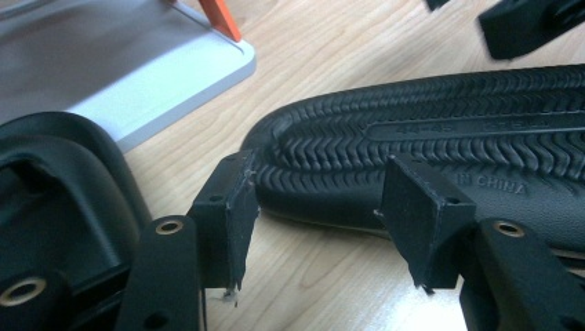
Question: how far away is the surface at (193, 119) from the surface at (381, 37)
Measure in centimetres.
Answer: 19.2

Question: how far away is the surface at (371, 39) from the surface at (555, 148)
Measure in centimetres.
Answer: 19.4

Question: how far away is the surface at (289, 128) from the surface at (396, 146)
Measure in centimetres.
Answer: 6.4

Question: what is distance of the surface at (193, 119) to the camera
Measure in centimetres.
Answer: 23.0

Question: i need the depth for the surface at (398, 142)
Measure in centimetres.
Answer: 15.8

